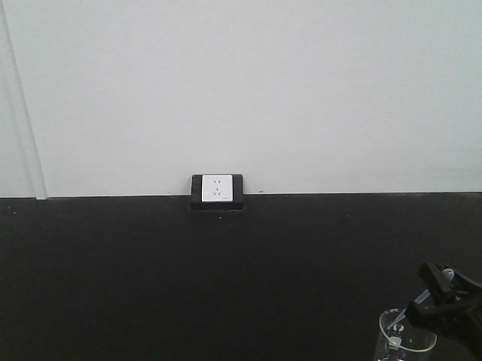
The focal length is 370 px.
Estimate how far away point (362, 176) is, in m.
1.107
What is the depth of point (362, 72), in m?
0.981
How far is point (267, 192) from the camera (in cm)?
110.9
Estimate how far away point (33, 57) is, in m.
0.927
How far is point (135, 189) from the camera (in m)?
1.092
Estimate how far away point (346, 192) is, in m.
1.114
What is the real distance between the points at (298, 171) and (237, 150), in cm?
19.0
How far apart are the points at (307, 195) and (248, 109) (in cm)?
31.7
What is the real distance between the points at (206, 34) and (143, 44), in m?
0.161
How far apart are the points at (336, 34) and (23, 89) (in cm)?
81.2
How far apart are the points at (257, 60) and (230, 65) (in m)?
0.073
